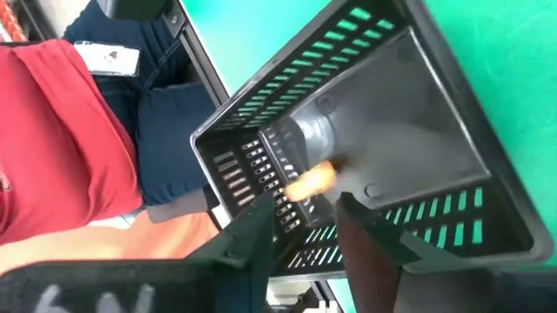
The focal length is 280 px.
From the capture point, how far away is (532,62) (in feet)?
0.49

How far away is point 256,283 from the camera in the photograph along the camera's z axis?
0.07m

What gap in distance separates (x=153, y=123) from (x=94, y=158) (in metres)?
0.12

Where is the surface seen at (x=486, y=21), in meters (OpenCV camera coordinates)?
(0.115, -0.076, 0.155)

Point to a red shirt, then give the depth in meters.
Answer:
(61, 130), 0.458 meters

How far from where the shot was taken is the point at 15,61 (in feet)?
1.42

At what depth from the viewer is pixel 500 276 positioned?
37mm

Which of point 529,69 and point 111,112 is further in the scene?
point 111,112

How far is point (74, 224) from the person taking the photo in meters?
0.52

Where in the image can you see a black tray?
(418,52)

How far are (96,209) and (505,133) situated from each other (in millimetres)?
604

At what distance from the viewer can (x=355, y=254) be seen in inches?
3.35

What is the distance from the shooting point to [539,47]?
0.15 m

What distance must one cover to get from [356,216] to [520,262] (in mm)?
79

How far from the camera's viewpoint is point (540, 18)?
142 millimetres

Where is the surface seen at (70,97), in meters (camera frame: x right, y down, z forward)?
(-0.348, -0.100, 0.467)

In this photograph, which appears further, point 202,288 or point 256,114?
point 256,114

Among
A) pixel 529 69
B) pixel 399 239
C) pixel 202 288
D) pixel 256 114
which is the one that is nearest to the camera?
pixel 202 288
